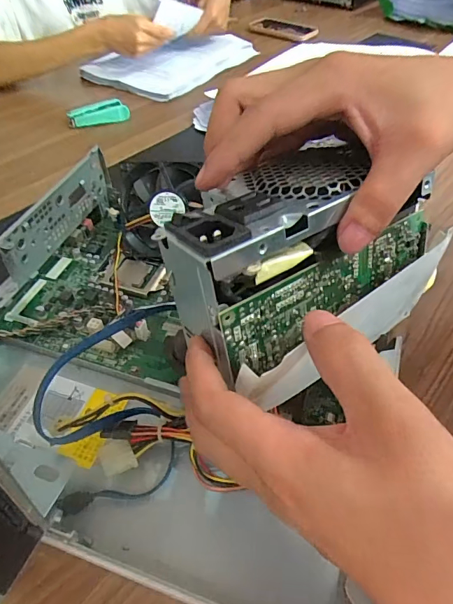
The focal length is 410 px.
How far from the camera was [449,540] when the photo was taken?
0.398ft

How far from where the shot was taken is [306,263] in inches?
8.06

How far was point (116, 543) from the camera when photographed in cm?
26.1

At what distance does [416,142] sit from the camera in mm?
191

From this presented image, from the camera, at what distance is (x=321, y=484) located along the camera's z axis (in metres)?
0.144

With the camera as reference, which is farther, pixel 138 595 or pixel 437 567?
pixel 138 595

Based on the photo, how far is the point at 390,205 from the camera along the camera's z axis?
19.2 cm

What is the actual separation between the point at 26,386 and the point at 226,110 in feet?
0.859

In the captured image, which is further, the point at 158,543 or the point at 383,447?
the point at 158,543

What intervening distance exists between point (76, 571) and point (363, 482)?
20.7 centimetres

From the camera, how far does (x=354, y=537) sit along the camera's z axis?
0.445ft

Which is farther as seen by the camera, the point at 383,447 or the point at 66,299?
the point at 66,299

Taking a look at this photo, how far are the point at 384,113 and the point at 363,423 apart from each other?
0.481 ft

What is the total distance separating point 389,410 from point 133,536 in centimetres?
20.3

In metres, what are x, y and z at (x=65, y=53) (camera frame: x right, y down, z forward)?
(-0.254, -0.391, 0.650)

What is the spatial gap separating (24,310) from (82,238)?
3.98 inches

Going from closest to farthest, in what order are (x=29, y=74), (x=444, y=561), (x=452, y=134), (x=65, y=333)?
(x=444, y=561)
(x=452, y=134)
(x=65, y=333)
(x=29, y=74)

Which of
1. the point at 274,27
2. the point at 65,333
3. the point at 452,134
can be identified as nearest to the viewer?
the point at 452,134

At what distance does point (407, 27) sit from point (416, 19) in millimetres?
30

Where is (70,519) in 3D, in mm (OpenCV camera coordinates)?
(-102, 142, 271)

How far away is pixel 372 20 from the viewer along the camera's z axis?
3.285ft

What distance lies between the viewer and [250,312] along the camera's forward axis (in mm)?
197

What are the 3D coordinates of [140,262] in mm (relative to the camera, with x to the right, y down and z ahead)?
(-87, -40, 414)
